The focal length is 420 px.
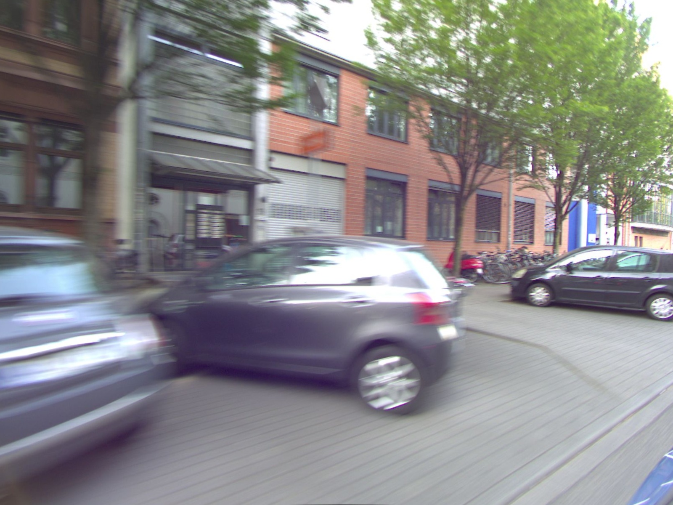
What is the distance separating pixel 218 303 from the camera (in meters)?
4.22

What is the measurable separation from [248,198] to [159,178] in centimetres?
281

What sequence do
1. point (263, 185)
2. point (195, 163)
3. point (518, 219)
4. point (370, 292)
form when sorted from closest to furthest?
1. point (370, 292)
2. point (195, 163)
3. point (263, 185)
4. point (518, 219)

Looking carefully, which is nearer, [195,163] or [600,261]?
[600,261]

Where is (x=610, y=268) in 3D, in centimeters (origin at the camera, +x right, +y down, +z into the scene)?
(634, 35, 957)

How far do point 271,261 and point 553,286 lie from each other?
28.0 feet

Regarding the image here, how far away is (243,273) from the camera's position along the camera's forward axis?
170 inches

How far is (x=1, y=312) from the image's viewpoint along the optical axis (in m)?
2.19

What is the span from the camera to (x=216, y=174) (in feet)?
34.2

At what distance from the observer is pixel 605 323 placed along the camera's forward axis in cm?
795

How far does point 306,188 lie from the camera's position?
14.0m

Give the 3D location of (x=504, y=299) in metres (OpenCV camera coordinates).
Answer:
(4.31, 1.15, 10.68)

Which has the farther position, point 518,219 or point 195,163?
point 518,219

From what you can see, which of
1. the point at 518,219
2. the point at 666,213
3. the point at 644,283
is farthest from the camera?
the point at 666,213

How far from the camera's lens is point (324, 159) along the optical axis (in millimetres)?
14385

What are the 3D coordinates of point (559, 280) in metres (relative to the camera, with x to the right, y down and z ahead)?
(5.40, 0.66, 10.07)

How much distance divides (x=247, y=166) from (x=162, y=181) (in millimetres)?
2462

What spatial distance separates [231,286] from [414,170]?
14099 mm

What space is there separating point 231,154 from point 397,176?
6804 mm

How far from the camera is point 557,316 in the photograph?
8479 millimetres

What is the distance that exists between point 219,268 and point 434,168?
15.0 metres

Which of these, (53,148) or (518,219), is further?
(518,219)

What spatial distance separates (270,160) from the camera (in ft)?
43.0
